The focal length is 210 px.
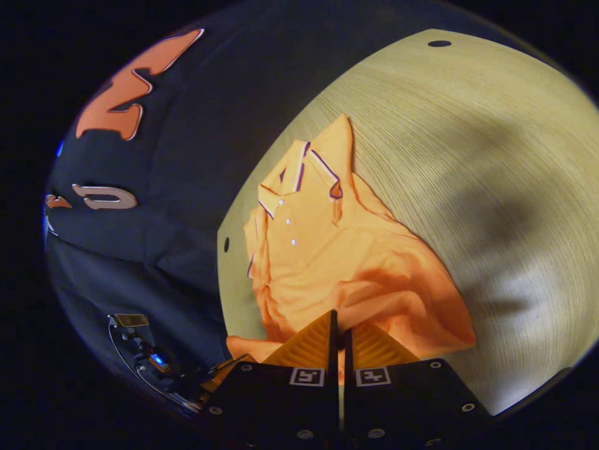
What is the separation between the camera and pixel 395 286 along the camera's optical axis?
15.0 cm

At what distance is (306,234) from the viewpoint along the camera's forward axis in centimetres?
27.1

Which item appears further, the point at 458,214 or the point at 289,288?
the point at 289,288

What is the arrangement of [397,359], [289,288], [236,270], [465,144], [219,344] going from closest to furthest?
1. [397,359]
2. [465,144]
3. [289,288]
4. [236,270]
5. [219,344]

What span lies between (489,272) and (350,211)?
149mm

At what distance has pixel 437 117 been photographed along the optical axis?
14.5 centimetres

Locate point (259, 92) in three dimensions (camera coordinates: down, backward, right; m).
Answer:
(-0.332, -0.348, -0.108)

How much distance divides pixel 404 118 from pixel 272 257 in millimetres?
301

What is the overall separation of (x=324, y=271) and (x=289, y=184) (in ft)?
0.58

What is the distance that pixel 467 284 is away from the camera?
0.10 metres

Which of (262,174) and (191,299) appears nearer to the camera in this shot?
(262,174)

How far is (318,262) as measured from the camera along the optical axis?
24.0 cm

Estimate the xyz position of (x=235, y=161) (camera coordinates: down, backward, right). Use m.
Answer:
(-0.201, -0.523, -0.187)

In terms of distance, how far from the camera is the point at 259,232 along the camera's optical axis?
371mm

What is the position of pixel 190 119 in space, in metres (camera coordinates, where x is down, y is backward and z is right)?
(-0.276, -0.358, -0.272)

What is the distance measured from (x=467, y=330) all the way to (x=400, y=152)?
0.20 m

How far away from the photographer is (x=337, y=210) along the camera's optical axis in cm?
21.6

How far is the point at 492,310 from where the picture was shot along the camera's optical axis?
80mm

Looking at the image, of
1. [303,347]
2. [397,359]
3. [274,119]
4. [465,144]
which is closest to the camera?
[397,359]

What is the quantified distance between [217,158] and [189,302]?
0.73 meters

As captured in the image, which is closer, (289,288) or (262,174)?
(289,288)

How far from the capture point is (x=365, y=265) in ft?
0.60

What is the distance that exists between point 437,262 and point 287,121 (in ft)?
1.57
